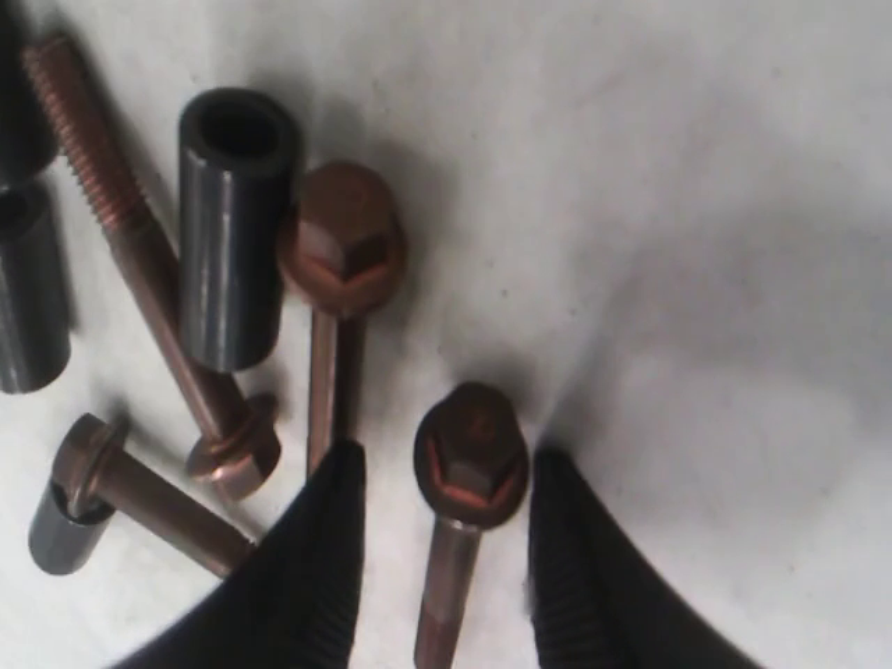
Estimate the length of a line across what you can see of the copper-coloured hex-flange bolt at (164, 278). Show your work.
Real size ≈ 8.1 cm
Edges: (67, 37), (250, 492)
Size in the image = √((250 − 67)² + (492 − 37)²) = 490 px
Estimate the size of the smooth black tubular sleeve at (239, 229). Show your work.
Real size ≈ 4.3 cm
Edges: (239, 89), (239, 370)
Size in the image = 370 − 89 = 281 px
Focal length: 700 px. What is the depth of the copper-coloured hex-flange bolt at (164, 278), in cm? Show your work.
Depth = focal length × real size ÷ size in the image = 700 × 8.1 ÷ 490 = 11.6 cm
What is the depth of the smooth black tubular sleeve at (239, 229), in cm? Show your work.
Depth = focal length × real size ÷ size in the image = 700 × 4.3 ÷ 281 = 10.7 cm
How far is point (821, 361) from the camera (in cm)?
9.2
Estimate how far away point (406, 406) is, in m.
0.13
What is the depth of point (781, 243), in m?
0.09
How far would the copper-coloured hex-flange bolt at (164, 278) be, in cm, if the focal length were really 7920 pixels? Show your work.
Depth = focal length × real size ÷ size in the image = 7920 × 8.1 ÷ 490 = 130.9 cm
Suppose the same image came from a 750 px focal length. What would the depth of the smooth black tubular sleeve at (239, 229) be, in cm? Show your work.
Depth = focal length × real size ÷ size in the image = 750 × 4.3 ÷ 281 = 11.5 cm
